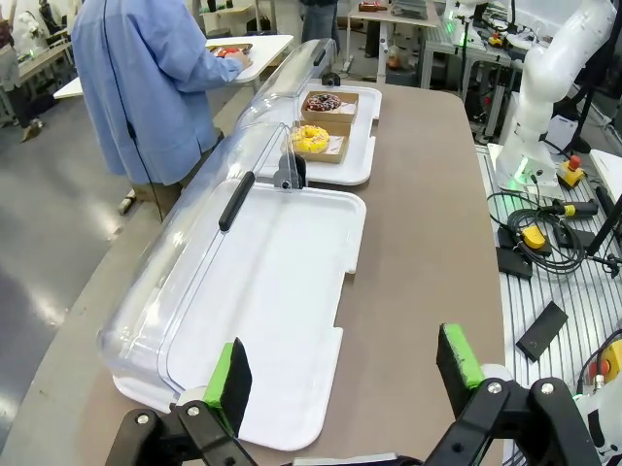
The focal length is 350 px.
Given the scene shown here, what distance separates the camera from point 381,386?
0.439 m

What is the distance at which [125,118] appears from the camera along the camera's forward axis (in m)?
0.791

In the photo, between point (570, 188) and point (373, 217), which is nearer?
point (373, 217)

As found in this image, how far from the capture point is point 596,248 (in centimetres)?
60.9

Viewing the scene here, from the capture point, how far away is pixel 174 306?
1.068ft

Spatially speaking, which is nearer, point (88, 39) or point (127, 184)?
point (88, 39)

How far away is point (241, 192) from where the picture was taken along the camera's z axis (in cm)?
40.3

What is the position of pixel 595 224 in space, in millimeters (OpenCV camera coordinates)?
(842, -38, 795)

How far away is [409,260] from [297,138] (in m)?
0.378

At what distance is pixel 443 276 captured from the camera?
21.78 inches

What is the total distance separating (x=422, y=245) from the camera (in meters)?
0.599

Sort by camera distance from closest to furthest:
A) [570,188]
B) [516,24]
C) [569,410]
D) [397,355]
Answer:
[569,410], [397,355], [570,188], [516,24]

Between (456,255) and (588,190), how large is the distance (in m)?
0.749

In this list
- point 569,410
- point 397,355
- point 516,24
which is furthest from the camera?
point 516,24

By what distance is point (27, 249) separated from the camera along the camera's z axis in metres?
1.836

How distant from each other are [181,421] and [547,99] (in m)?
0.955

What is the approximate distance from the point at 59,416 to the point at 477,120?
126.24 inches

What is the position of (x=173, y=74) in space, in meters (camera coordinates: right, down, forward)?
(-0.322, -0.386, 0.729)

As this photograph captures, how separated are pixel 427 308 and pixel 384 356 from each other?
108 millimetres

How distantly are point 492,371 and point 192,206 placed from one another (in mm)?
396

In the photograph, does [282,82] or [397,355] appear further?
[282,82]

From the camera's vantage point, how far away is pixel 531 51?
0.704 m

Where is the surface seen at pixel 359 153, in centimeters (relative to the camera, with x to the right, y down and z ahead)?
(10.9, -18.6, 76.3)
